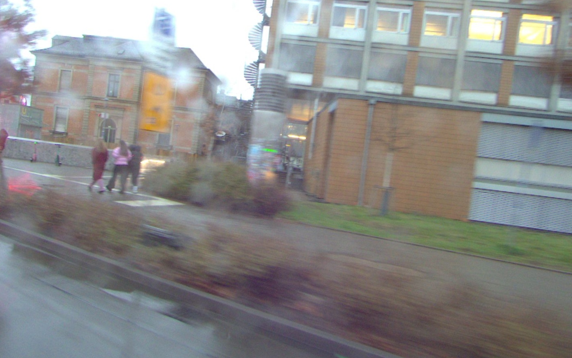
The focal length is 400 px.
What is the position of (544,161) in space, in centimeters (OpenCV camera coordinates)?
(1128, -72, 1818)

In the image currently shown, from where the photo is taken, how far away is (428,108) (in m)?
18.5

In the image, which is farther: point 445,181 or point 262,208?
point 445,181

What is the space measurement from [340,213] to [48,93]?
42.9m

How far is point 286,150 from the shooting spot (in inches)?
1282

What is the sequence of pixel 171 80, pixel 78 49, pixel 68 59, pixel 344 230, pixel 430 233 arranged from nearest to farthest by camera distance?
pixel 78 49 → pixel 171 80 → pixel 344 230 → pixel 430 233 → pixel 68 59

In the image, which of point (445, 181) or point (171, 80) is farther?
point (445, 181)

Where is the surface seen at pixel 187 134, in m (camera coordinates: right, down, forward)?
(-1.60, -0.70, 6.46)

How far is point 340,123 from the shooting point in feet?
62.0

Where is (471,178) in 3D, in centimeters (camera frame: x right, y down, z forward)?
(821, -2, 1834)

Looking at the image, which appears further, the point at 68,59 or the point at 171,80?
the point at 68,59

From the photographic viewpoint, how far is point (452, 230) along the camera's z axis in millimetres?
12005

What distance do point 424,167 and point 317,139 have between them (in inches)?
326

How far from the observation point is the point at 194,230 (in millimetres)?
6671

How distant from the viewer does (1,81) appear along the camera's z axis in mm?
8935

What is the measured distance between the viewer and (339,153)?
18926 millimetres

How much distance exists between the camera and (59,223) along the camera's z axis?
6736mm

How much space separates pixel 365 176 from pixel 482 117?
5.63 m

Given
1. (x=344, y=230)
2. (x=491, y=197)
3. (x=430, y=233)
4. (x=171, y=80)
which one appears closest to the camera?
(x=171, y=80)

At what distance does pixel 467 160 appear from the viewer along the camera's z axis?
18.3m

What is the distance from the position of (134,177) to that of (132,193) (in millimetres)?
247

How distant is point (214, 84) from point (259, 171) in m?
5.88

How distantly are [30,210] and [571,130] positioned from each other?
2033 centimetres
